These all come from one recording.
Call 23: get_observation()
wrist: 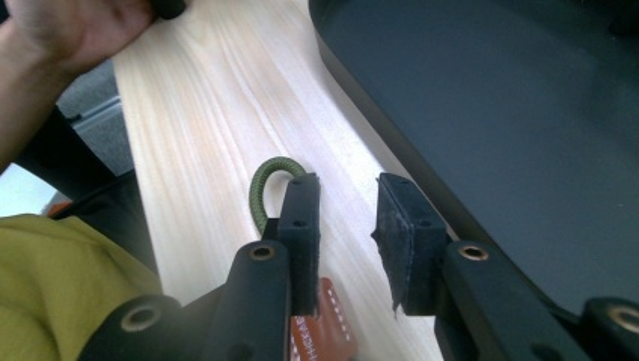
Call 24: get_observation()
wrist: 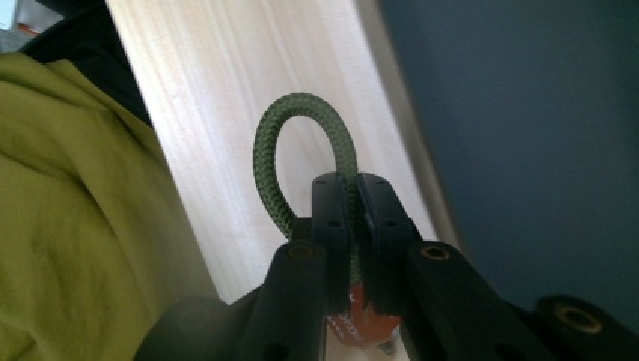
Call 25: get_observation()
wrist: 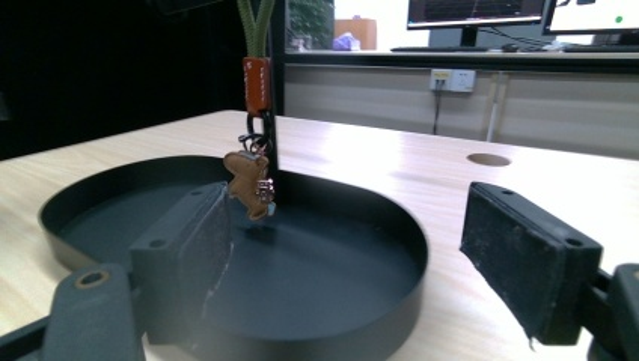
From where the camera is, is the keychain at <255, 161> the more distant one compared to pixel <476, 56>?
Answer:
no
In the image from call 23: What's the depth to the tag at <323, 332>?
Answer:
about 0.136 meters
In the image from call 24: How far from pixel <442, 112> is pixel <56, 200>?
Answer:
about 0.250 meters
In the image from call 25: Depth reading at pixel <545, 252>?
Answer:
about 0.069 meters
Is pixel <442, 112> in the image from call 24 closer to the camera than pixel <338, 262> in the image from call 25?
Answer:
yes
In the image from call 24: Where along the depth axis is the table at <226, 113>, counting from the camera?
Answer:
about 0.174 meters
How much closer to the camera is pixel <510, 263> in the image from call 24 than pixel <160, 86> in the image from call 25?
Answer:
0.908 meters
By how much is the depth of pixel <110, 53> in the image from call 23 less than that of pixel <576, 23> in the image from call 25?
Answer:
1.055 meters
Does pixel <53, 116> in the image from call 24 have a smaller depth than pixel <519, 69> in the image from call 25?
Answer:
yes
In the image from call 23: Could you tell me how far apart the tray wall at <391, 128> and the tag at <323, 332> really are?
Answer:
about 0.101 meters
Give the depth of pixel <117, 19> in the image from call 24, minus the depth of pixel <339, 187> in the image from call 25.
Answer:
-0.085 meters
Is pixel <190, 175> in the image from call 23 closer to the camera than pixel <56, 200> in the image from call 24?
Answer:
yes
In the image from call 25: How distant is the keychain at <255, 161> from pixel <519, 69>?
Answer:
about 1.257 meters
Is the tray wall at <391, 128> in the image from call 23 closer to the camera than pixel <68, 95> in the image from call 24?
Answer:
yes
